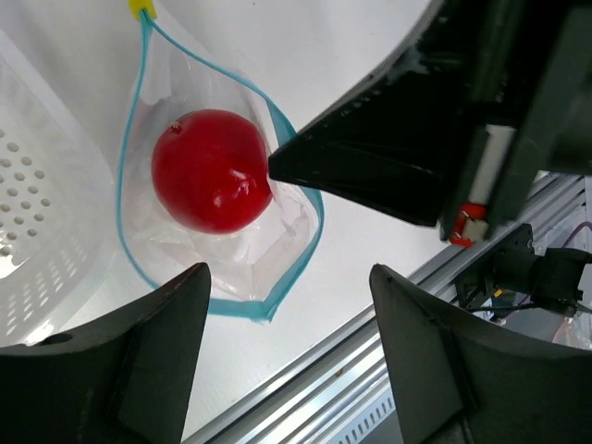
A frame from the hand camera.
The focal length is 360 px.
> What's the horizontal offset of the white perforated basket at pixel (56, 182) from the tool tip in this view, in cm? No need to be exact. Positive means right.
-18
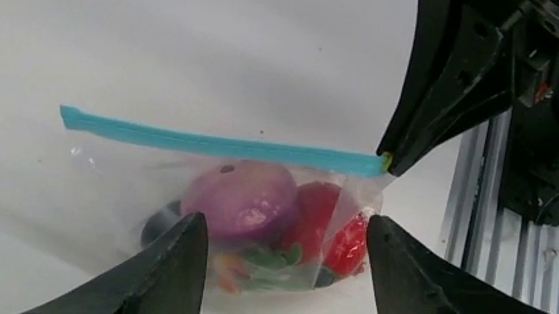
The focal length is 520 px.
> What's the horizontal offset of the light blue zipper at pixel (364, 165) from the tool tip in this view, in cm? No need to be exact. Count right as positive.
4
